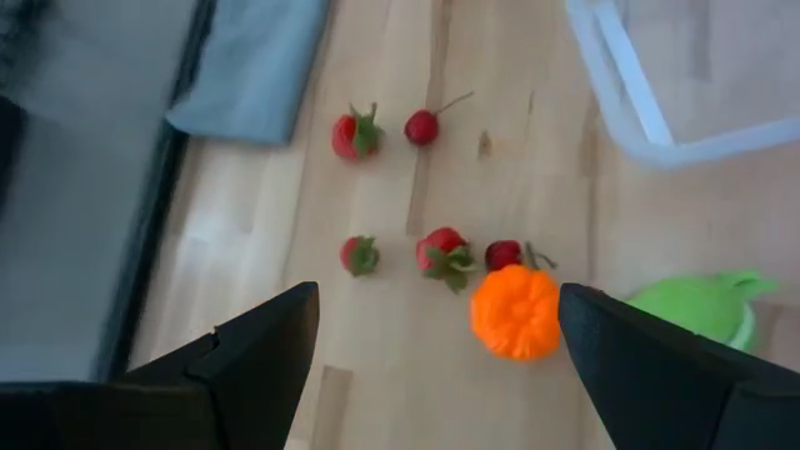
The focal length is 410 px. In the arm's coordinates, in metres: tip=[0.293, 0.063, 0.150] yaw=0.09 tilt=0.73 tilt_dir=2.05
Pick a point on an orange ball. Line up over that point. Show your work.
Orange ball: at (515, 310)
Spot straight below the gripper: (493, 328)
Offset right in the image ≈ 0.013 m
Offset up in the image ≈ 0.009 m
Image right, in the arm's axes = (cos(yaw), sin(yaw)) = (cos(0.09), sin(0.09)) = (0.996, 0.090)
Image up, in the arm's axes = (-sin(yaw), cos(yaw)) = (-0.090, 0.996)
Move = offset right × image right + offset up × image up = 0.013 × (0.996, 0.090) + 0.009 × (-0.090, 0.996) = (0.012, 0.010) m
Target = tip + move = (0.293, 0.063) + (0.012, 0.010) = (0.305, 0.073) m
Distance to move = √(0.012² + 0.010²) = 0.016 m
Already lined up (within 0.02 m)? 0.016 < 0.02, so yes
